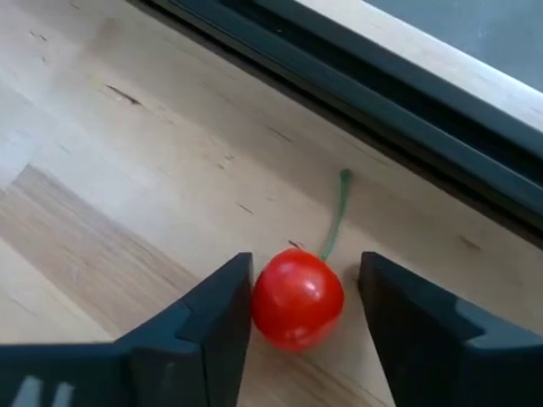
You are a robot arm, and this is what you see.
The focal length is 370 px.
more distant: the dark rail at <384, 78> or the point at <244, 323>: dark rail at <384, 78>
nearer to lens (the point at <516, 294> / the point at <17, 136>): point at <516, 294>
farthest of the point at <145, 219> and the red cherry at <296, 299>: point at <145, 219>
